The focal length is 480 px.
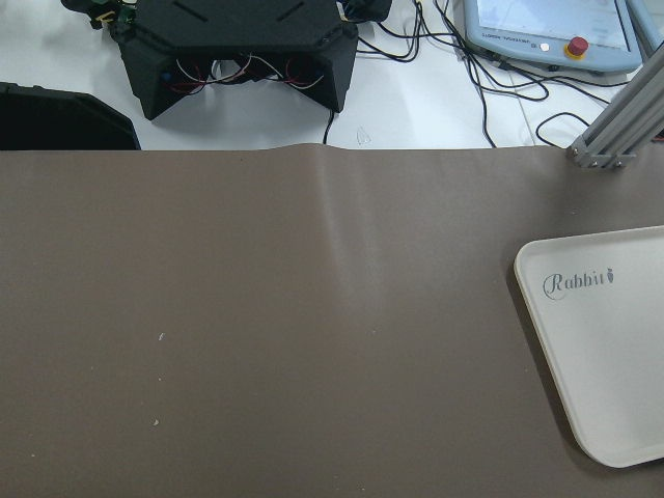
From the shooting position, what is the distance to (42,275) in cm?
43.3

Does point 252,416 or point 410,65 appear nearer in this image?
point 252,416

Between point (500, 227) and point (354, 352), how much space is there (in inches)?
8.48

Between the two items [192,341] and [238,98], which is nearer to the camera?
[192,341]

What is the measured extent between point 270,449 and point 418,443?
12.5 cm

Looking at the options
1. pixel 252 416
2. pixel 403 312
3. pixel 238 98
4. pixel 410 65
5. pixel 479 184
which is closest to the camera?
pixel 252 416

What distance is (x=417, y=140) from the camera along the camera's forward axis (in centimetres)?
69.8

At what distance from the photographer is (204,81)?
0.663 meters

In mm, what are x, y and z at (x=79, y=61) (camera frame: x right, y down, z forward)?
(-356, -267, 677)

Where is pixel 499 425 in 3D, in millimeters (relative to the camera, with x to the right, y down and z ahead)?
(148, 154, 427)

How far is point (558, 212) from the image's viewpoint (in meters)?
0.540

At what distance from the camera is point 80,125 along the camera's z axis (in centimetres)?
49.2

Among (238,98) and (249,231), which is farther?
(238,98)

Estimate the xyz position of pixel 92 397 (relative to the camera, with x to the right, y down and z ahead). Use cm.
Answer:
(-19.6, 12.0, 39.4)

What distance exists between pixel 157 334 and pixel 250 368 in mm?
87

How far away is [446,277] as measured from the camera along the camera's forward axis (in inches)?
19.12

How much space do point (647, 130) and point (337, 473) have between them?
47.3cm

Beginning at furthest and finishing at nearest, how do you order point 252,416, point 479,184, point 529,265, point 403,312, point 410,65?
point 410,65, point 479,184, point 529,265, point 403,312, point 252,416

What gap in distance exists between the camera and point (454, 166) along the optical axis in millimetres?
549

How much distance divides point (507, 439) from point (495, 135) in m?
0.462

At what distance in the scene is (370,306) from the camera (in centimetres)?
46.1

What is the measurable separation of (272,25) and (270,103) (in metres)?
0.128

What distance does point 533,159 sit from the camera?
1.861 ft
